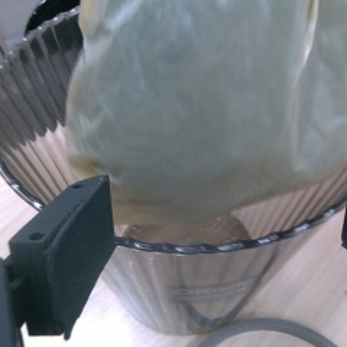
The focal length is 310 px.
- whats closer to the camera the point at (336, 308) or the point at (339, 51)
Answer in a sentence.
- I'd say the point at (339, 51).
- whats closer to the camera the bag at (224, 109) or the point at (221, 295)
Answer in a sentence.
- I'd say the bag at (224, 109).
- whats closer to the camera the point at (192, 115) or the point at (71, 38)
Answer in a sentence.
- I'd say the point at (192, 115).
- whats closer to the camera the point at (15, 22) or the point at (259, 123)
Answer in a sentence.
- I'd say the point at (259, 123).
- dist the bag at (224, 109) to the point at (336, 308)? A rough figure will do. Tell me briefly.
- roughly 31 cm
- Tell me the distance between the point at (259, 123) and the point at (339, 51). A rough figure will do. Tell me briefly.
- 4 cm or so.
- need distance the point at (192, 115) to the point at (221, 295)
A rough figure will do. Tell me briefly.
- Best guess: 10 cm.
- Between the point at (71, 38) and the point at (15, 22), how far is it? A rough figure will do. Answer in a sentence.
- That's roughly 143 cm.
